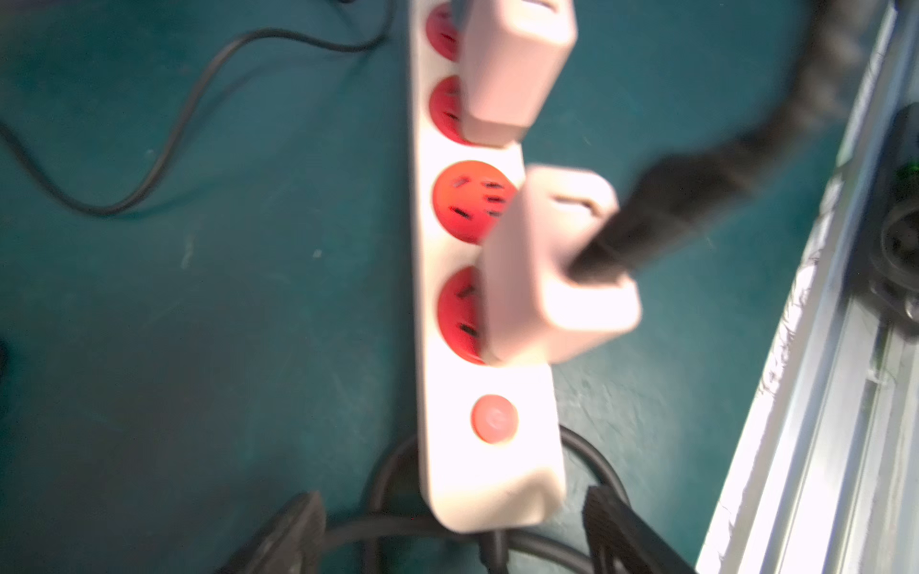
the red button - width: 1.6 centimetres
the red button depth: 10.4 centimetres
